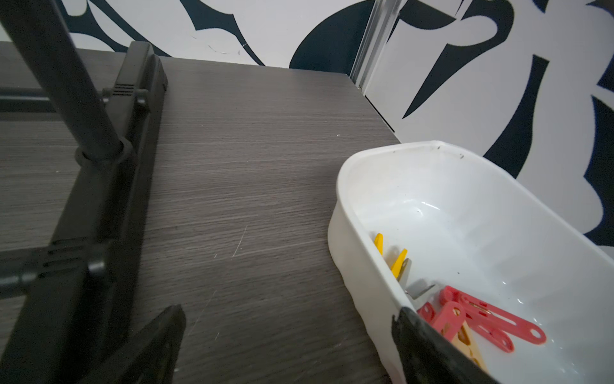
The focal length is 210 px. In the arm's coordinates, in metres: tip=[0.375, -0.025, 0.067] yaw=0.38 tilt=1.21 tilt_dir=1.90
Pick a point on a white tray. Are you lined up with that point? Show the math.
White tray: pixel (382, 156)
Going straight down, the gripper lands at: (284, 343)
Gap right in the picture ≈ 0.071 m
Gap up in the picture ≈ 0.115 m
Picture right, in the arm's axes = (cos(yaw), sin(yaw)) = (cos(0.38), sin(0.38)) = (0.929, 0.371)
Picture up, in the arm's axes = (-sin(yaw), cos(yaw)) = (-0.371, 0.929)
Move = gap right × picture right + gap up × picture up = 0.071 × (0.929, 0.371) + 0.115 × (-0.371, 0.929) = (0.023, 0.133) m
New position = tip + move = (0.375, -0.025) + (0.023, 0.133) = (0.398, 0.108) m
Distance to move = √(0.023² + 0.133²) = 0.135 m
Lined up (within 0.02 m)? 0.135 ≥ 0.02, so no
